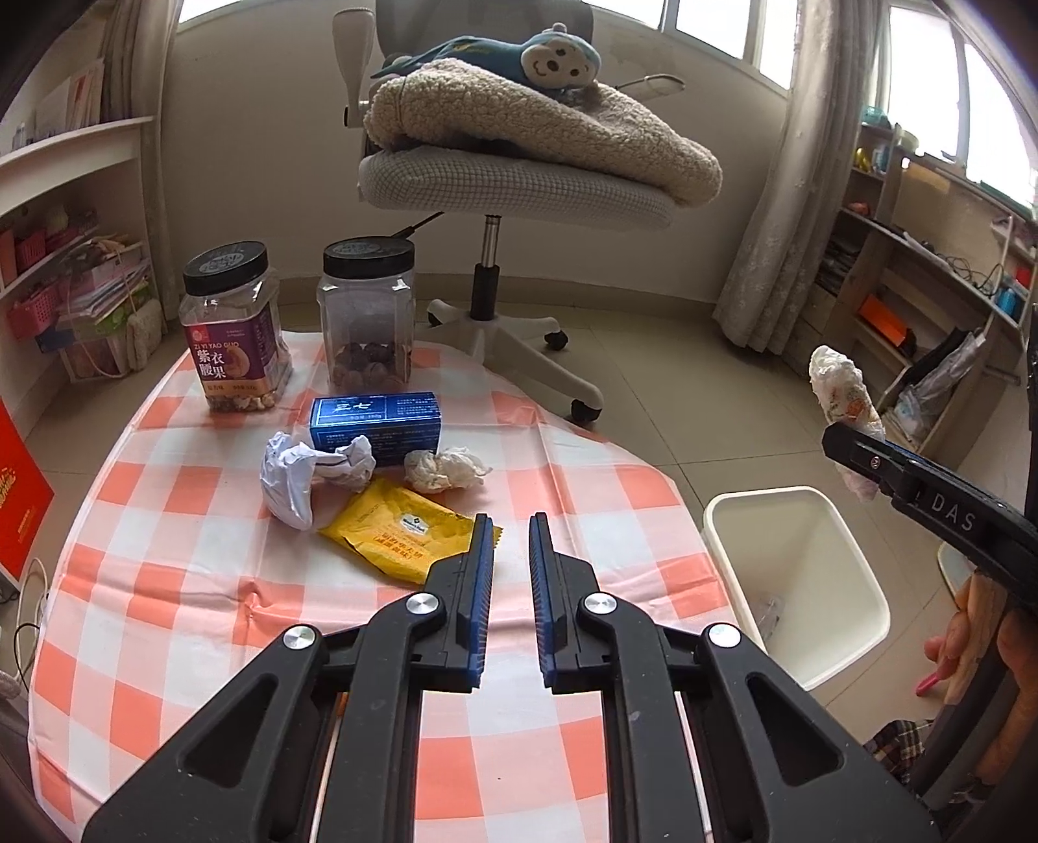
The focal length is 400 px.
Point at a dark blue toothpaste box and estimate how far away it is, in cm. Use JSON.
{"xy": [401, 423], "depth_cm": 31.2}
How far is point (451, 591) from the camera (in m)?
0.084
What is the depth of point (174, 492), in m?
0.274
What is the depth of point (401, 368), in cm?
41.0
